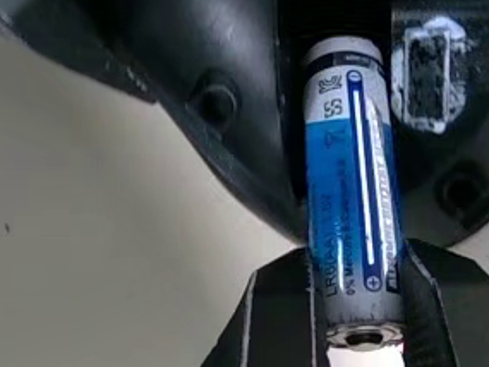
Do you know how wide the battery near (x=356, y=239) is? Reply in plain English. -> That'd be about 0.5in.
